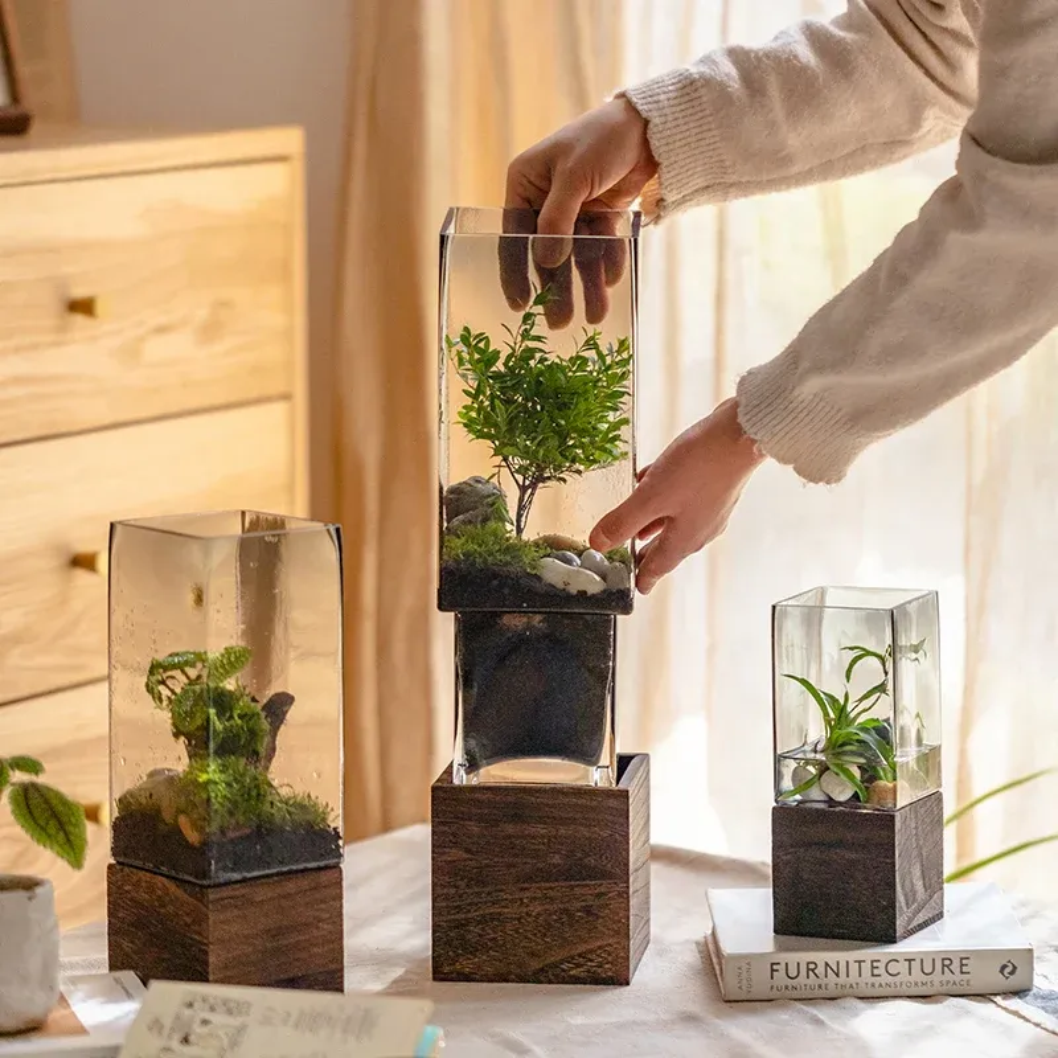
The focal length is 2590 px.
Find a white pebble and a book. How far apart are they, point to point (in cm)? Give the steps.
White pebble: pixel (569, 577), depth ~ 179.1 cm
Book: pixel (870, 967), depth ~ 177.6 cm
Difference across the image ~ 33.8 cm
Depth difference = 179.1 - 177.6 = 1.5 cm
Total distance = sqrt(difference across the image**2 + depth difference**2) = sqrt(33.8**2 + 1.5**2) = 33.8 cm
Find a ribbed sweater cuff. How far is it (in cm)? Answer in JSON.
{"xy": [679, 139], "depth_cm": 196.0}
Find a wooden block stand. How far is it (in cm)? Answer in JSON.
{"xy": [229, 930], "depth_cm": 169.1}
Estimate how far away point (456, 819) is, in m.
1.820
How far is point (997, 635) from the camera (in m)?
2.588
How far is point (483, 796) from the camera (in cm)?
181.7
